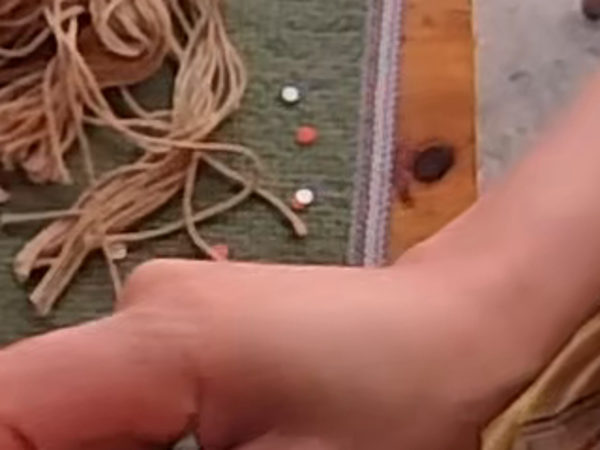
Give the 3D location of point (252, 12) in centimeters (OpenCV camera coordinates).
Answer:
(-1.6, -7.2, 42.1)

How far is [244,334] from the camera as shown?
247mm

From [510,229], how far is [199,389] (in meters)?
0.10

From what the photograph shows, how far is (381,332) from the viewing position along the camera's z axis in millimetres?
266

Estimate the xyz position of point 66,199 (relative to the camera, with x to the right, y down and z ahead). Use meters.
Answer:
(-0.073, -0.008, 0.397)

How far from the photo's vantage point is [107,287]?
39.2cm

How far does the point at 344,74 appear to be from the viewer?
41.4cm

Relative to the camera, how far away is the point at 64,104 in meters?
0.40

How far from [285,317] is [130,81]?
173 mm

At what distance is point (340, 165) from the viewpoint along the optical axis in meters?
0.41

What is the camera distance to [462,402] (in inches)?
10.66

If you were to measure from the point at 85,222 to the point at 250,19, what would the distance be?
89 mm

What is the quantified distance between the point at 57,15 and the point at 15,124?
0.04 meters

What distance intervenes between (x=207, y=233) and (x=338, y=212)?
42mm

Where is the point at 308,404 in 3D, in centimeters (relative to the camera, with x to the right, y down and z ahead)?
(0.2, 3.5, 25.0)

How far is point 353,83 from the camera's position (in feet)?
1.36

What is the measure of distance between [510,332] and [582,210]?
44 mm

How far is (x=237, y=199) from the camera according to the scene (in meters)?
0.40
